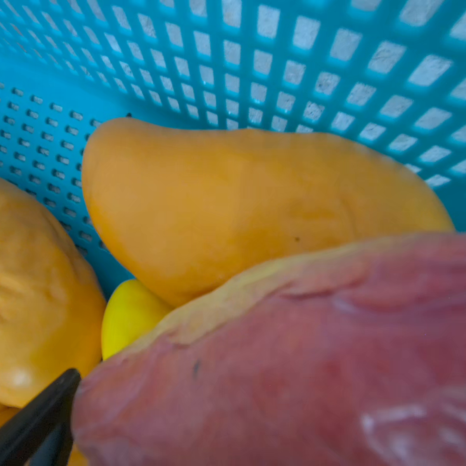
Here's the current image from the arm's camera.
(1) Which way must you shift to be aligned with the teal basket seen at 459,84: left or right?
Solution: right
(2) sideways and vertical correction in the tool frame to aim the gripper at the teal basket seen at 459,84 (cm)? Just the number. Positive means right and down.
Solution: [6.4, -9.0]
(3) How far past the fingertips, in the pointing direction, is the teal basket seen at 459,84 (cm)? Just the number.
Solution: 1.5
